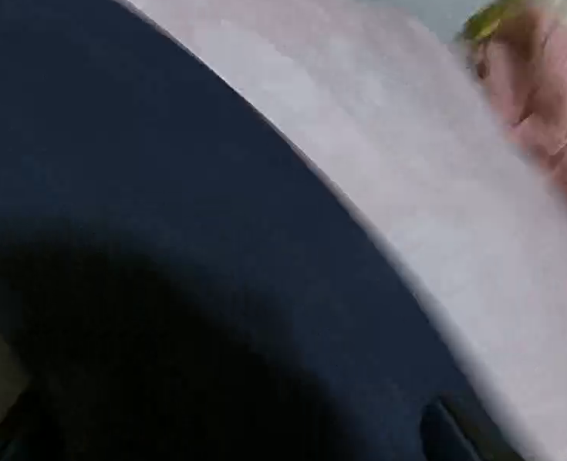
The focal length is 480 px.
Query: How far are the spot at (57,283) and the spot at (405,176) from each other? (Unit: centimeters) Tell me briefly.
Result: Straight line: 20.7 cm.
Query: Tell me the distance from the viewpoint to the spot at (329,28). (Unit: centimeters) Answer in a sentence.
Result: I'd estimate 35.4 cm.
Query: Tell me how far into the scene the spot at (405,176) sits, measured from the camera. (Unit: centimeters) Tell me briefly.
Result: 26.2 cm, roughly.
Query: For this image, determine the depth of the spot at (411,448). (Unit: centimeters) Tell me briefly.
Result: About 13.2 cm from the camera.
